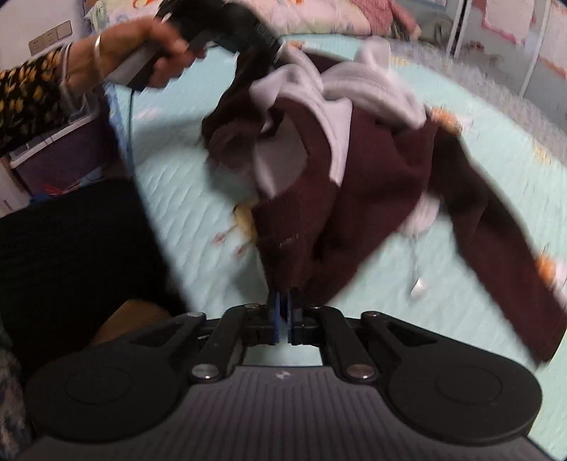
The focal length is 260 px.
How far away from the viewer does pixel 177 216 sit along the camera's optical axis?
25.1 centimetres

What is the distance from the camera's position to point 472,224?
0.237 metres

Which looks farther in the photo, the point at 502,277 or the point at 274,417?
the point at 502,277

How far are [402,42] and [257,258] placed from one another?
59.19 inches

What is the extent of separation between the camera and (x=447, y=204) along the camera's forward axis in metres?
0.271

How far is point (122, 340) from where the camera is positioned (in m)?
0.061

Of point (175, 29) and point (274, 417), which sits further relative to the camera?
point (175, 29)

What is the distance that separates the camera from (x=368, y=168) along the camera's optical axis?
0.197 metres

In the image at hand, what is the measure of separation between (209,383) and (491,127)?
751 mm

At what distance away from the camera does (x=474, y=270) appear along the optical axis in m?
0.223

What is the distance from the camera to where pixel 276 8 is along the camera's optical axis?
27.30 inches

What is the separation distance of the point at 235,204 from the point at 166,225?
74 mm

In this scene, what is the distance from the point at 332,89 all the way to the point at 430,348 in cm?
23.7

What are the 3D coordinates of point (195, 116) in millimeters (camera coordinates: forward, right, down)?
(384, -147, -189)

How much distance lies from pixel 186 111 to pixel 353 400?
0.464 meters

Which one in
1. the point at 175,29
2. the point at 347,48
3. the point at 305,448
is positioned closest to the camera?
the point at 305,448

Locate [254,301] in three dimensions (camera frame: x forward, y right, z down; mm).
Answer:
(201, -24, 54)

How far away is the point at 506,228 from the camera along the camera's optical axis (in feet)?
0.753

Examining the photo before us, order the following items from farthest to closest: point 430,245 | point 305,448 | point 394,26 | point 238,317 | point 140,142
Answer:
point 394,26 > point 140,142 > point 430,245 > point 238,317 > point 305,448

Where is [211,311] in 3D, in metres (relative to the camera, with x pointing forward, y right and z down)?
(0.194, -0.057, 0.062)

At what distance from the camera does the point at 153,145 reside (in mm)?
330

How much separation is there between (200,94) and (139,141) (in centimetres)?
17.6

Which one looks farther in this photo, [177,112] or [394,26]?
[394,26]
